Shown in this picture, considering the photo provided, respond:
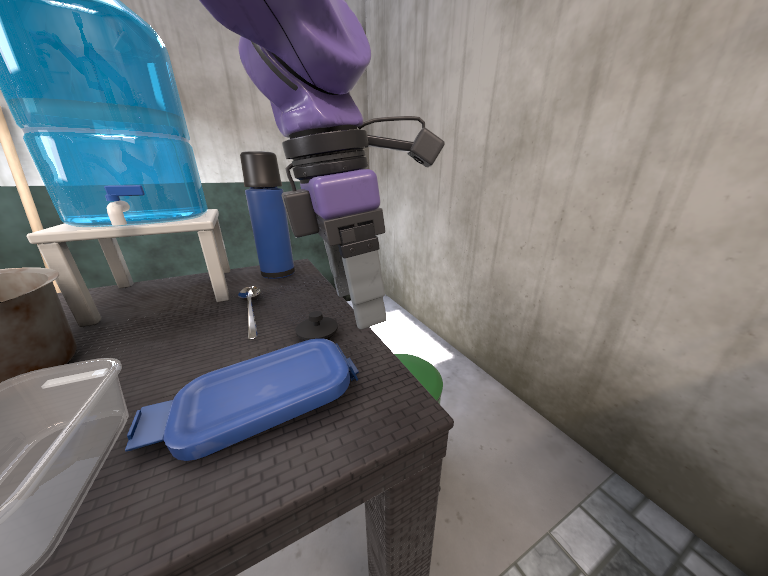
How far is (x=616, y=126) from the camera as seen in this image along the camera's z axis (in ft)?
2.45

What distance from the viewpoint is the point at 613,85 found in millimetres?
736

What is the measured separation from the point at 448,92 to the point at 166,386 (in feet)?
4.94

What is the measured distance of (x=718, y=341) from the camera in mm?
652

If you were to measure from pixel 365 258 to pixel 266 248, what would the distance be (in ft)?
1.47

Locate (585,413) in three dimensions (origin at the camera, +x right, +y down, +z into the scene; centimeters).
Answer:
(72.5, 45.2, 96.9)

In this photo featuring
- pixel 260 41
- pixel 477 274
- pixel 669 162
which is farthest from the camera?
pixel 477 274

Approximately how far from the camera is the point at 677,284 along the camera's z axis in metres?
0.70

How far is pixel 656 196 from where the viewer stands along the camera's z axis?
0.70 m

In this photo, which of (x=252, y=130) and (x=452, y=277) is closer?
(x=452, y=277)

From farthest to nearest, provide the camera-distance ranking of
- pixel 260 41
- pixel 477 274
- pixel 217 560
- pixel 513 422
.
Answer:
pixel 477 274, pixel 513 422, pixel 217 560, pixel 260 41

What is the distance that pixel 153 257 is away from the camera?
1690 millimetres

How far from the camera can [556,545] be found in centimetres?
73.9

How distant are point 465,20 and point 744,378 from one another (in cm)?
148.5

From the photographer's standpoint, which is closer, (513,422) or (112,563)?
(112,563)

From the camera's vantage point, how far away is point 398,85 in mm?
1592

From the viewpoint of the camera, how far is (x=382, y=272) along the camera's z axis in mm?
2265

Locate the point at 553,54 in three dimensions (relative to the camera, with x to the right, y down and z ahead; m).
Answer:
(0.535, -0.737, 0.850)

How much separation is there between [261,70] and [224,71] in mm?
1941

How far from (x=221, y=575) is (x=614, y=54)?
123.0 cm

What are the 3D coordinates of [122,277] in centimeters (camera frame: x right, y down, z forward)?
(-55.4, -2.2, 57.1)

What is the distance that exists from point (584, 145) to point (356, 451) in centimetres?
104.0

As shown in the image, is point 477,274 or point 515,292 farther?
point 477,274
